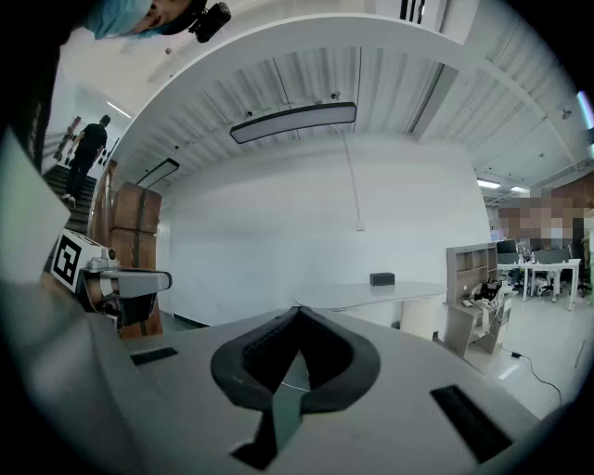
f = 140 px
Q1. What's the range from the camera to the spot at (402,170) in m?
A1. 1.37

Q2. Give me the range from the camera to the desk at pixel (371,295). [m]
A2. 0.91

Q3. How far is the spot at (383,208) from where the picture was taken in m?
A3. 1.37

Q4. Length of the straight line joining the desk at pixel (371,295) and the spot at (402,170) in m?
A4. 1.50

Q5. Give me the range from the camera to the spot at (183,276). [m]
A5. 1.84

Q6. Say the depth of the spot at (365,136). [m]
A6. 1.53

